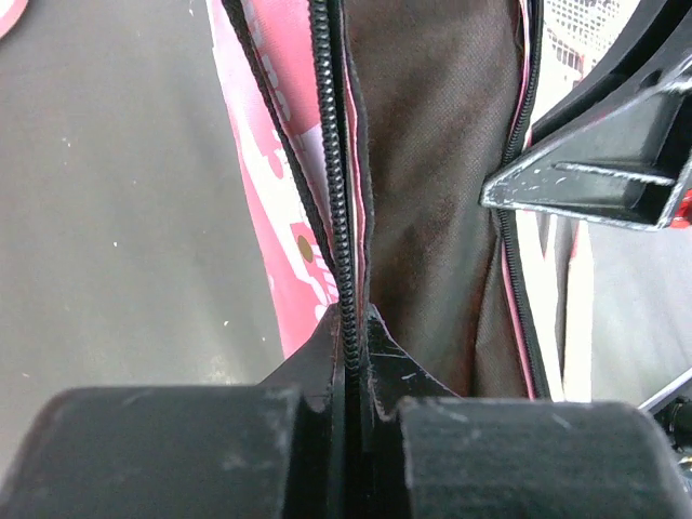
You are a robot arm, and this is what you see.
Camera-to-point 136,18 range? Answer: In camera coordinates, point 136,18 has a depth of 34.8 cm.
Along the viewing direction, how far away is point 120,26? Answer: The camera sees point 120,26 at a depth of 34.3 cm.
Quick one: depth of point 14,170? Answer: The z-distance from the camera to point 14,170 is 31.1 cm.
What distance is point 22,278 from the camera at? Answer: The range from the camera to point 22,278 is 30.7 cm.
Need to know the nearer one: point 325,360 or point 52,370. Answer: Point 325,360 and point 52,370 differ in depth, and the closer of them is point 325,360.
